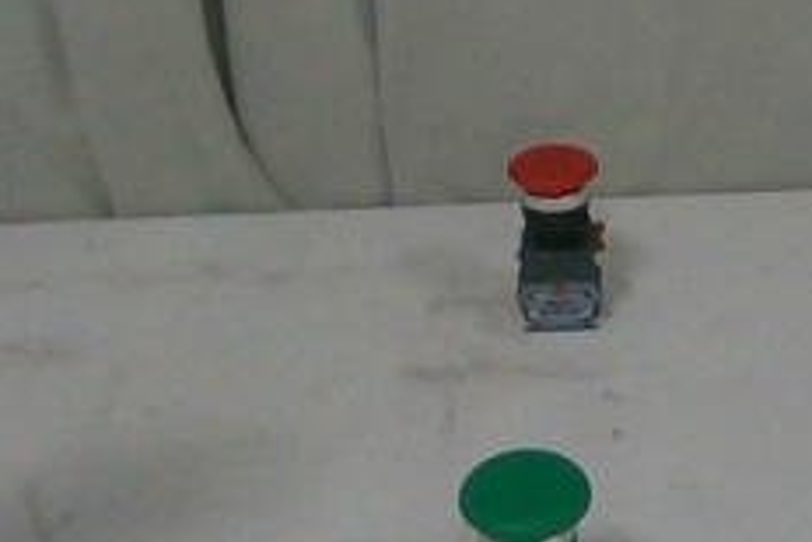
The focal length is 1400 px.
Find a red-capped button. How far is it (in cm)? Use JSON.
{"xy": [554, 169], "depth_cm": 58.3}
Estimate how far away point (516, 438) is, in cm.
54.7
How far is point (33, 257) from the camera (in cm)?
68.1
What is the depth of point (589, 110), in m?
0.674
